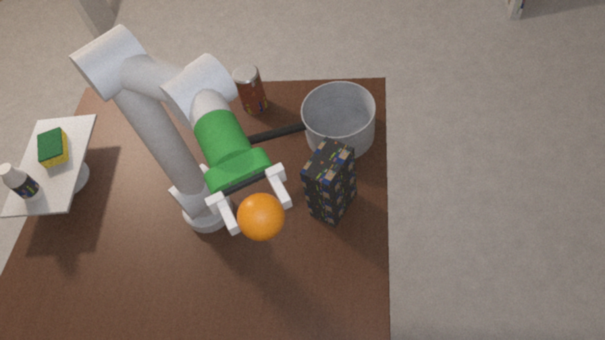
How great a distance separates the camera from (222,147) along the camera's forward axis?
2.046ft

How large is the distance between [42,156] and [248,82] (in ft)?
1.669

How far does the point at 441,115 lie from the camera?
2.243 meters

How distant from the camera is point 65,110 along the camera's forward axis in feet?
8.559

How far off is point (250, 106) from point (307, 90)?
16.4 centimetres

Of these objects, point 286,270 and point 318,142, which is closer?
point 286,270

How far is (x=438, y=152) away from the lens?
83.80 inches

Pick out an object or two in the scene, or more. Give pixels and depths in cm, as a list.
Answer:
- box [329, 181]: 85.9 cm
- sponge [53, 148]: 108.8 cm
- bottle [20, 183]: 99.7 cm
- can [250, 88]: 112.5 cm

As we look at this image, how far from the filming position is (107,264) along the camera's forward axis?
1.021m

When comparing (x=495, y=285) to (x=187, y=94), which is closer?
(x=187, y=94)

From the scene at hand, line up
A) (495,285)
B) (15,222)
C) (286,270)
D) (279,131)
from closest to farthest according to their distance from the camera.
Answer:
(286,270) < (279,131) < (495,285) < (15,222)

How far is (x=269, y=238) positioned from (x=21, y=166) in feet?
2.706

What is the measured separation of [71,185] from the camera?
1.059 meters

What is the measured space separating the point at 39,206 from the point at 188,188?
1.249 ft

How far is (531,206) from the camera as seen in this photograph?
1.922 metres

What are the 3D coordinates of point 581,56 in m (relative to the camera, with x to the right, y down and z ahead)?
(1.403, -0.572, 2.333)

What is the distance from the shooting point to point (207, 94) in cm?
67.4

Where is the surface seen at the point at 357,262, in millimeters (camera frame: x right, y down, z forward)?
(112, 190, 948)
